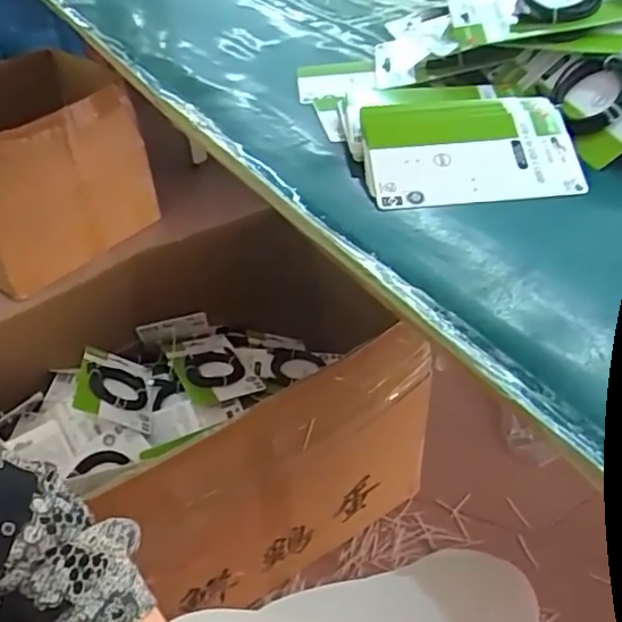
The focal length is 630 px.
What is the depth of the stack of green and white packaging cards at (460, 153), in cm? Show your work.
Endpoints: (363, 160), (573, 143)
Actual span: about 19.8 cm
Span in the image = sqrt((573 - 363)^2 + (160 - 143)^2) = 211 px
Distance = focal length * actual span / span in the image = 630 * 19.8 / 211 = 59.1 cm
